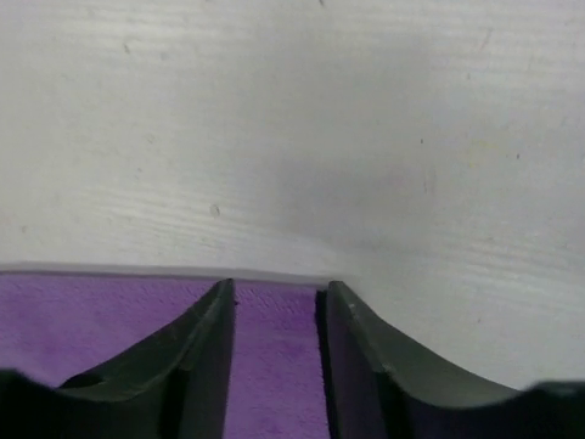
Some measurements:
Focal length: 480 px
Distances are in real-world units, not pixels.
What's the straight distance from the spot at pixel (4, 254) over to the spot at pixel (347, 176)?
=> Straight line: 179 millimeters.
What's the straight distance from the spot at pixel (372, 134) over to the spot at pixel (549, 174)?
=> Straight line: 67 millimeters.
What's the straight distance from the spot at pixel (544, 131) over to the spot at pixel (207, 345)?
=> Straight line: 148 millimeters.
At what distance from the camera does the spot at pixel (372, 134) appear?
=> Looks like 188 millimeters.
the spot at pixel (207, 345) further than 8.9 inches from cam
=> nope
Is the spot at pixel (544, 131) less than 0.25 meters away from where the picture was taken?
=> yep
